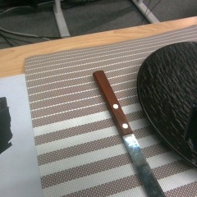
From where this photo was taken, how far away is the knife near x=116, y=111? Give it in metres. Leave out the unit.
0.213
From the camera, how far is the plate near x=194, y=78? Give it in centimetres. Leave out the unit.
25.4
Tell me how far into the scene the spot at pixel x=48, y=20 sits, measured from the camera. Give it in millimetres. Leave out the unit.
1467
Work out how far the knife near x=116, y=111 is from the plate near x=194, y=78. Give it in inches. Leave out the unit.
4.8
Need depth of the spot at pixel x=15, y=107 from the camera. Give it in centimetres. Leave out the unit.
21.6
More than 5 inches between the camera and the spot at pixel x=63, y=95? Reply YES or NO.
YES
